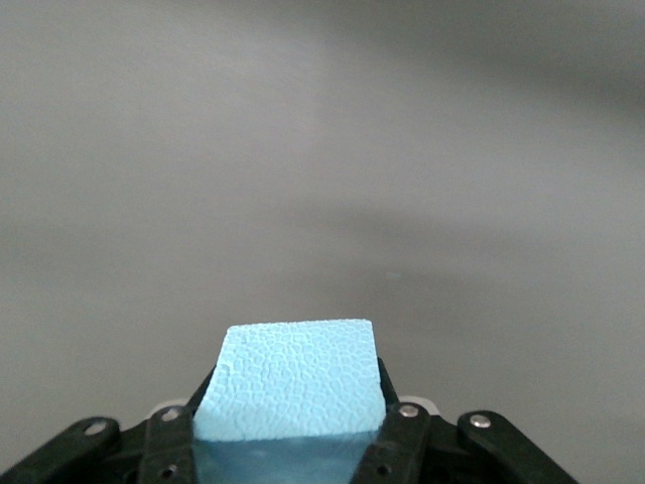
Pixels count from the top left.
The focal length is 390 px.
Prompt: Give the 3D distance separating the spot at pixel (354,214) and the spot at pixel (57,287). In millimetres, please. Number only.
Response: 388

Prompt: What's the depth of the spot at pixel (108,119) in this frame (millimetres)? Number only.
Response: 437

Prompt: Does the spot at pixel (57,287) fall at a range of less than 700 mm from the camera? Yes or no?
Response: yes

